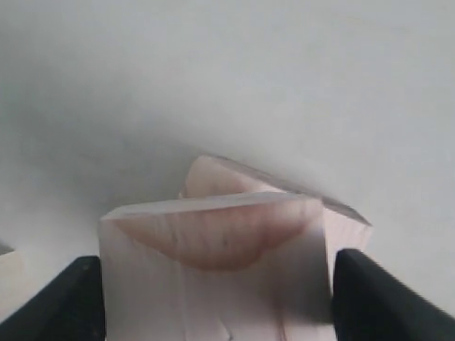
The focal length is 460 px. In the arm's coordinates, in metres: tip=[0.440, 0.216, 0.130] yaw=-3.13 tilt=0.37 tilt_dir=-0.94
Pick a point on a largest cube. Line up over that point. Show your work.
Largest cube: at (216, 303)
Going straight down, the gripper lands at: (216, 288)
Offset right in the image ≈ 0.002 m
Offset up in the image ≈ -0.001 m
Image right, in the arm's axes = (cos(yaw), sin(yaw)) = (cos(-3.13), sin(-3.13)) = (-1.000, -0.012)
Image up, in the arm's axes = (-sin(yaw), cos(yaw)) = (0.012, -1.000)
Move = offset right * image right + offset up * image up = 0.002 * (-1.000, -0.012) + (-0.001) * (0.012, -1.000) = (-0.002, 0.001) m
Target = tip + move = (0.440, 0.216) + (-0.002, 0.001) = (0.438, 0.217) m
Distance to move = sqrt((-0.002)^2 + 0.001^2) = 0.002 m
Lined up before the move (within 0.02 m)? 0.002 < 0.02, so yes
